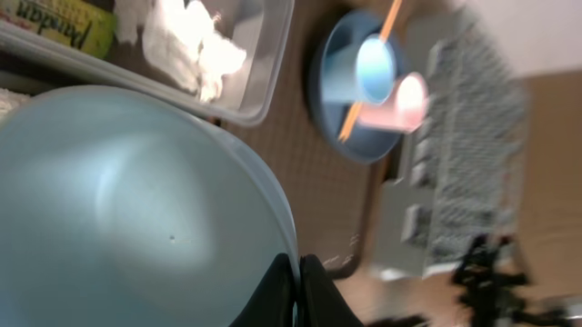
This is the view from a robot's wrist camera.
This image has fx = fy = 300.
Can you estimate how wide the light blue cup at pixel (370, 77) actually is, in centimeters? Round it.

About 6 cm.

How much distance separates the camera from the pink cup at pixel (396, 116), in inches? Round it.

About 16 in.

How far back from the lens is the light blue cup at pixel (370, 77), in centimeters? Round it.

About 39 cm.

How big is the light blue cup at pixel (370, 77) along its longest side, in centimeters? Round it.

About 9 cm.

